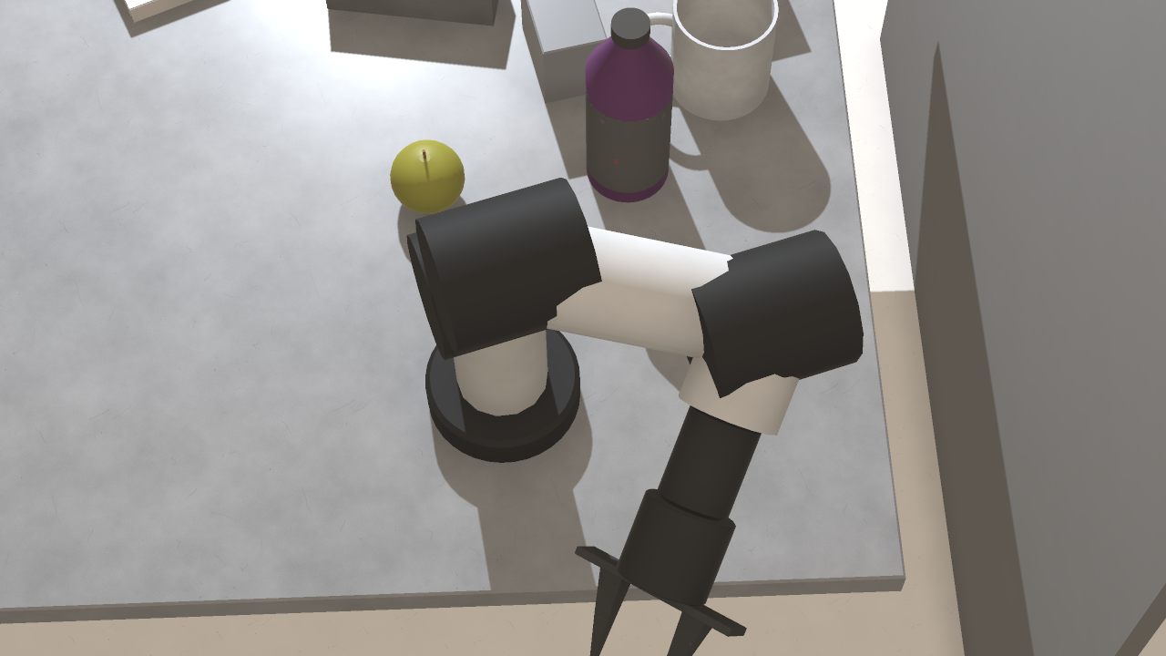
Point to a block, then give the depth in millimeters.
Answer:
(561, 43), 1601 millimeters

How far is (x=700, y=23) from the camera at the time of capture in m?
1.660

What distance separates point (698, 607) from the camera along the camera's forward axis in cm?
127.1

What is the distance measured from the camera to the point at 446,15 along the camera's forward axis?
5.561ft

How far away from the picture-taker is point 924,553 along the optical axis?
2265mm

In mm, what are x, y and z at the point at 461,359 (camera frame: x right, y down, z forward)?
(-90, 23, 1422)

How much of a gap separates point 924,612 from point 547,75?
91.9 centimetres

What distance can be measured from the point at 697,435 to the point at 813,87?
50.8 centimetres

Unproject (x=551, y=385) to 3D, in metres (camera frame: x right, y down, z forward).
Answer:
(-0.024, 0.045, 1.488)

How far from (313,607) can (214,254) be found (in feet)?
1.046

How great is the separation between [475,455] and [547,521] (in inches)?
3.04

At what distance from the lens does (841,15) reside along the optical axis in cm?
265.0

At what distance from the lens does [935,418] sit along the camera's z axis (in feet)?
7.647

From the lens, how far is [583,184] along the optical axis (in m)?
1.619

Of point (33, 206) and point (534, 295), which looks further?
point (33, 206)

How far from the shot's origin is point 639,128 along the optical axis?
4.976 feet

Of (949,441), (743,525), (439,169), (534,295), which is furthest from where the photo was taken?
(949,441)
